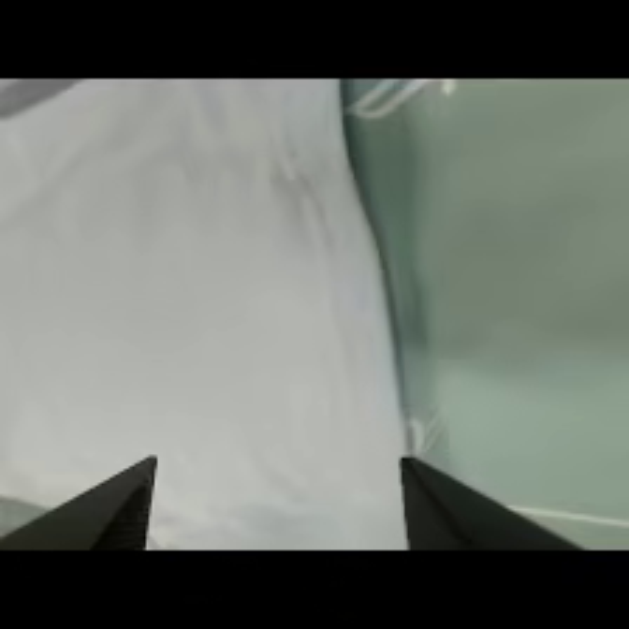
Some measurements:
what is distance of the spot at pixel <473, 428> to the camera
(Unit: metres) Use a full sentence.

From the lens, the spot at pixel <473, 428> is about 0.20 m away.

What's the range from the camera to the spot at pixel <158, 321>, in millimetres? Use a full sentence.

From where the picture was taken, the spot at pixel <158, 321> is about 262 mm away.

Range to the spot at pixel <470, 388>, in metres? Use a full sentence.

The depth of the spot at pixel <470, 388> is 0.19 m.

